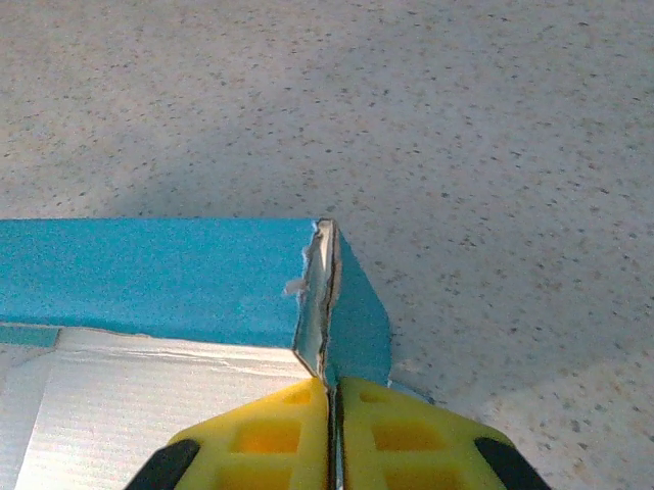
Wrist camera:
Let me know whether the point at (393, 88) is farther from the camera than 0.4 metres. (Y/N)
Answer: N
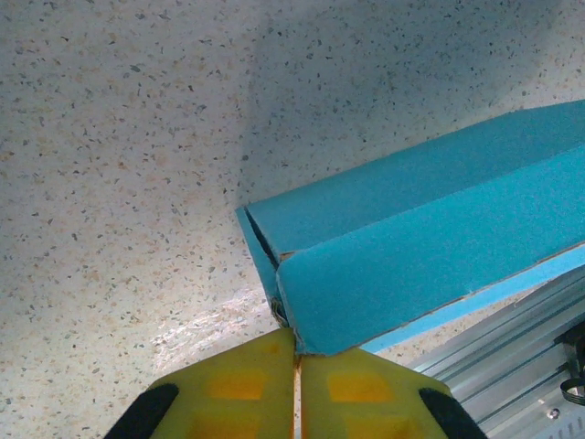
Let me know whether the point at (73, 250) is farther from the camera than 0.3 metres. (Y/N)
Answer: N
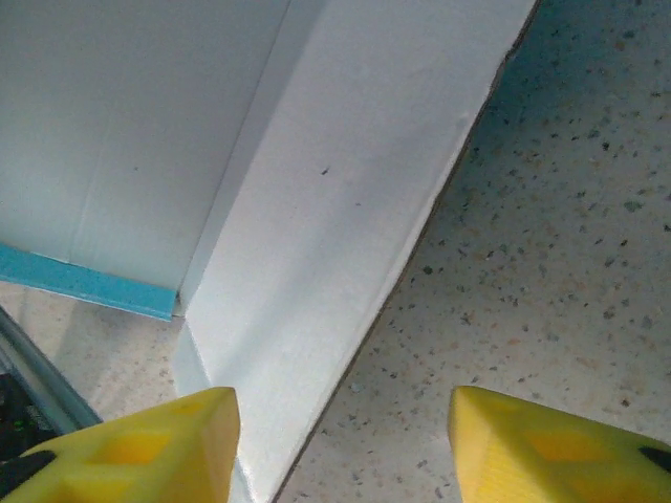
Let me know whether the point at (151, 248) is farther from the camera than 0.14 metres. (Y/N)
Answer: Y
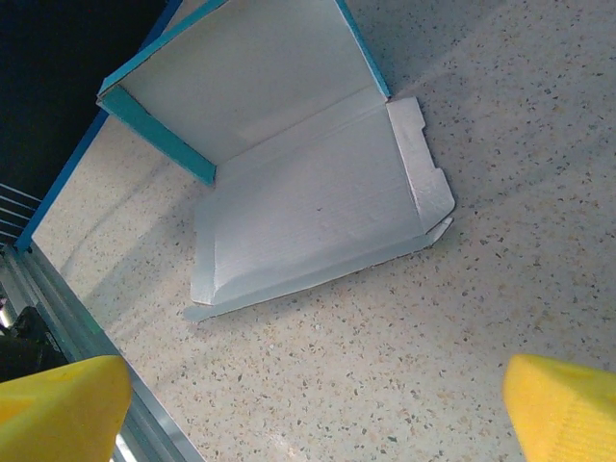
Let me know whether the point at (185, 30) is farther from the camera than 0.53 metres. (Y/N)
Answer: N
